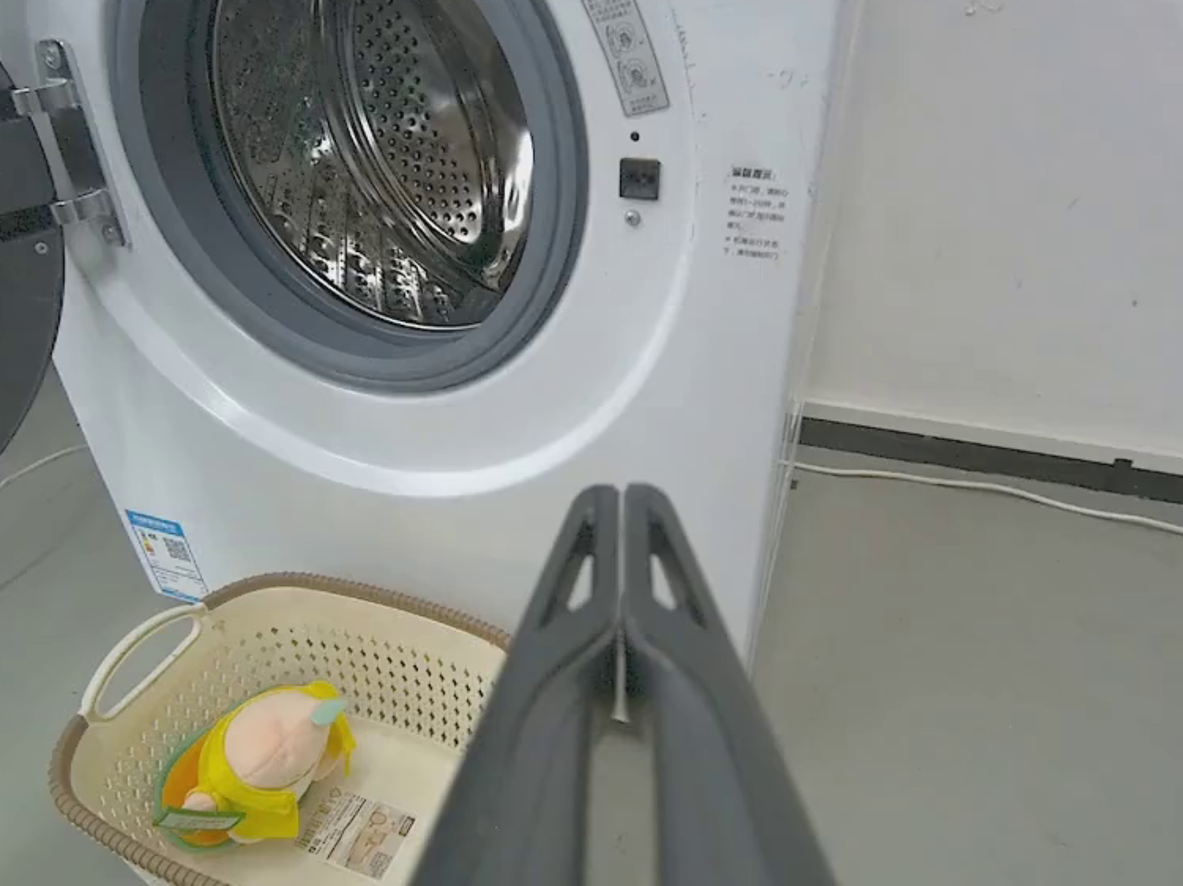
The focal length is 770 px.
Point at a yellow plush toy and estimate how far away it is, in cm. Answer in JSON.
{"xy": [273, 743], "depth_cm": 52.2}
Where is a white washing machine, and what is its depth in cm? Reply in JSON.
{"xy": [302, 180], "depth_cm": 58.6}
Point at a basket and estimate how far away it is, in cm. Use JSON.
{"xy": [287, 629], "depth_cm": 65.1}
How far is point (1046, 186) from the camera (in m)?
0.811
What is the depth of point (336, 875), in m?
0.573
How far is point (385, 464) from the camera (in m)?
0.601
